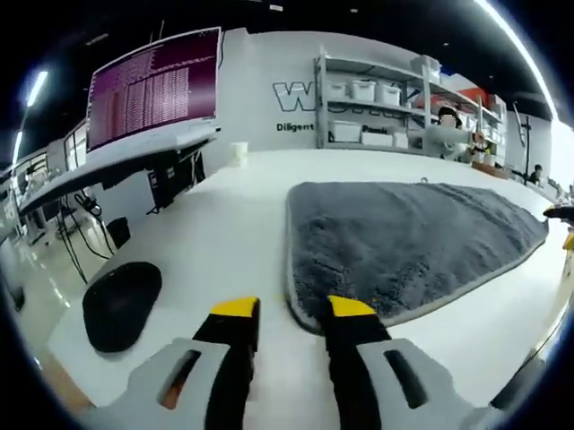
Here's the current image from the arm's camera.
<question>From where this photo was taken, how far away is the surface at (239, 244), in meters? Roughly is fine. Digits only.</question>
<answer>0.21</answer>
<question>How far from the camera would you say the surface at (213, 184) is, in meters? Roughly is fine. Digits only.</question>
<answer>0.46</answer>
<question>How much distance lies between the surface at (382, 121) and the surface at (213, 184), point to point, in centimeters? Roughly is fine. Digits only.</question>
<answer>296</answer>
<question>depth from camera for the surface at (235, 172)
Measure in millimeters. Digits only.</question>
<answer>581</answer>
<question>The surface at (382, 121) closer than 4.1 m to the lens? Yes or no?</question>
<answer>Yes</answer>
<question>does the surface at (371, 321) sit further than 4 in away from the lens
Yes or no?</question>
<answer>No</answer>
